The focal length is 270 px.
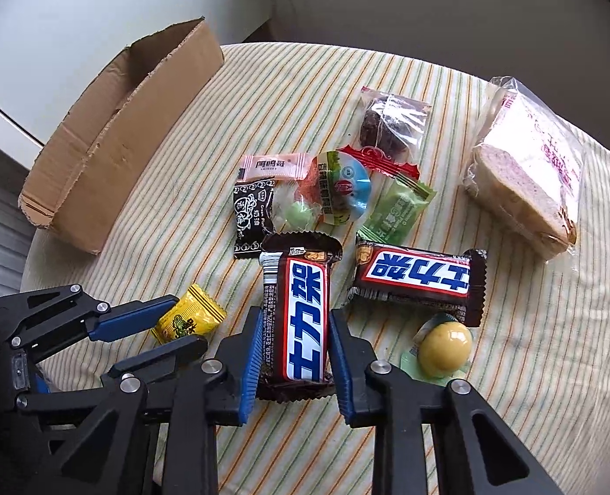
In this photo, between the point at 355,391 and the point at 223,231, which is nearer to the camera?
the point at 355,391

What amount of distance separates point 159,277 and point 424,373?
0.171 m

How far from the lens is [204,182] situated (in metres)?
0.185

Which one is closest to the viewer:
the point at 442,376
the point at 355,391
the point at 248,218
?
the point at 355,391

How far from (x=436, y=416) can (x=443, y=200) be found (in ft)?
0.403

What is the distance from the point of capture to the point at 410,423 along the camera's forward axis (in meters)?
0.054

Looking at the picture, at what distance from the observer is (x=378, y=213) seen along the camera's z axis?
14.5 cm

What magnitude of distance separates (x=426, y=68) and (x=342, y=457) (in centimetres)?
29.3

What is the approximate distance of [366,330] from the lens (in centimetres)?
13.2

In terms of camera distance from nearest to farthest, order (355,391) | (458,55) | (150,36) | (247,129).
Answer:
(355,391), (247,129), (150,36), (458,55)

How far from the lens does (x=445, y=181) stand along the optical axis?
0.150m

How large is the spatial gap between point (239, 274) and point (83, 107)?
12.46 inches

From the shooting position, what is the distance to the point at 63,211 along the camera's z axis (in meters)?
0.136

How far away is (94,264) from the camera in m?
0.183

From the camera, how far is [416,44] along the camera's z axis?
44.6cm

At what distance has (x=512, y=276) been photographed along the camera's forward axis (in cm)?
12.4

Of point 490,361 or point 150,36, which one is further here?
point 150,36

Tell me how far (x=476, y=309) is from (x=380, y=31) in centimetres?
63.3

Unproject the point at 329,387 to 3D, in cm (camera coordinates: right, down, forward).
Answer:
(1.1, 5.9, 10.3)

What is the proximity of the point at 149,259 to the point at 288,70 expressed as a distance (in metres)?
0.203

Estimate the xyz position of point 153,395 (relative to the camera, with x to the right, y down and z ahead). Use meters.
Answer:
(-0.044, 0.044, 0.062)

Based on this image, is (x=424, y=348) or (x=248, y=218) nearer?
(x=424, y=348)

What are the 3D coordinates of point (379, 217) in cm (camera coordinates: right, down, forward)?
(4.1, -1.6, 14.4)
